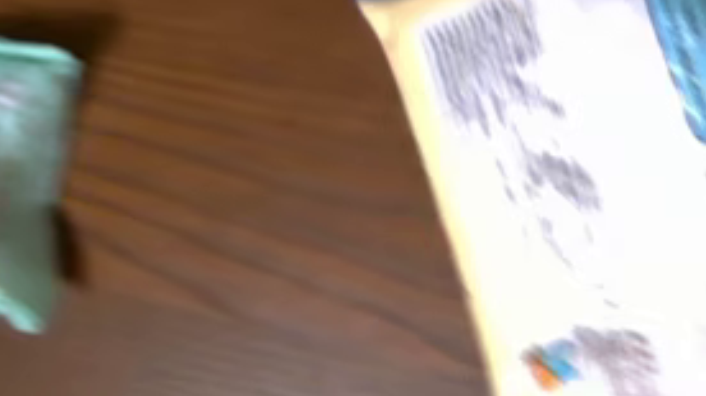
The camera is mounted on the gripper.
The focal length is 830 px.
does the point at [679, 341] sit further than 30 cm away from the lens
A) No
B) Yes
A
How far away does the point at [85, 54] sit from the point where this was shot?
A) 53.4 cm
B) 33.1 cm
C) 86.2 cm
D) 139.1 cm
B
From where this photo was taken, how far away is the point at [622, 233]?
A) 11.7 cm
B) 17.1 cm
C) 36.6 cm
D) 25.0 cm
D
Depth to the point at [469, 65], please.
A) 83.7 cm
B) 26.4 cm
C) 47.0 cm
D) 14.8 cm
B
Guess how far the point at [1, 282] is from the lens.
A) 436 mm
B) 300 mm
B
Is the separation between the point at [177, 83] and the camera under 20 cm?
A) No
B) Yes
A
